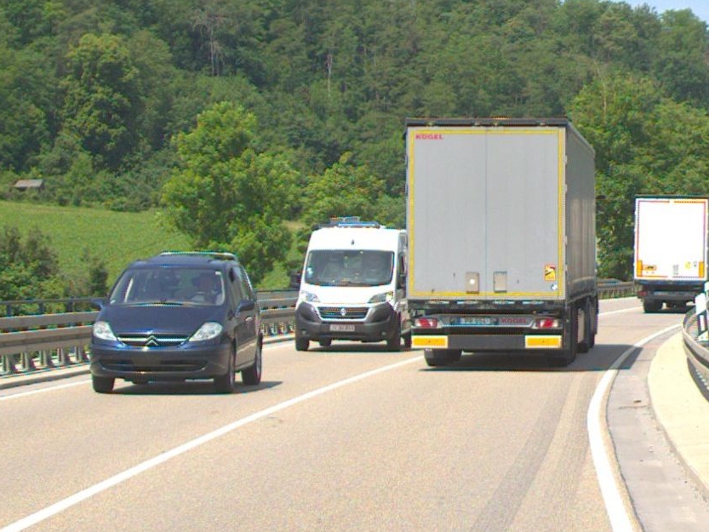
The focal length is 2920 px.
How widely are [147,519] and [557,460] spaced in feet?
20.2

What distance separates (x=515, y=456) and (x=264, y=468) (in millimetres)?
2600

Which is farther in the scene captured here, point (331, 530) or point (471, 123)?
point (471, 123)

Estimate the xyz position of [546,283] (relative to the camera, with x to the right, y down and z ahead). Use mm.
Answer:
(2963, 271, 44898)

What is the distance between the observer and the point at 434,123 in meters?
45.3

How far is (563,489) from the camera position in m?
20.1

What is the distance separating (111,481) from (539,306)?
28.3m

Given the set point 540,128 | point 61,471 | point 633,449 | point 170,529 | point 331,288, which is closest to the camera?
point 170,529

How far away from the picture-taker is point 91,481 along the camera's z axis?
2069 centimetres

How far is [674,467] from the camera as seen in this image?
72.2ft

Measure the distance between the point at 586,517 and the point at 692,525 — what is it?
2.53ft

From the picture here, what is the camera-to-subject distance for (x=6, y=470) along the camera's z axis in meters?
21.7

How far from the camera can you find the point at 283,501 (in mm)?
18923

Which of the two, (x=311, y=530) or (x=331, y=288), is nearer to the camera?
(x=311, y=530)

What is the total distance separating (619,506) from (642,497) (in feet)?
1.67

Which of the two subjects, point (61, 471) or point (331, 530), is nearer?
point (331, 530)

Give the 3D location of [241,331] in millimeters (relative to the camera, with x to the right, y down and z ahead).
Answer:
(-1478, 848, 38125)

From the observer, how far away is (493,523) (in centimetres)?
1750

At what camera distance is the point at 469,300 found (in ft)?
148

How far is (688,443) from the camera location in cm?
2524

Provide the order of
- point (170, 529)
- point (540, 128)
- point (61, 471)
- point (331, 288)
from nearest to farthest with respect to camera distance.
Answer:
point (170, 529)
point (61, 471)
point (540, 128)
point (331, 288)

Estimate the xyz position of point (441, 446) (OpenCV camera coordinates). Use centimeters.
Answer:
(74, 155, 2508)

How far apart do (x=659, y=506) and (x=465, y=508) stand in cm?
131
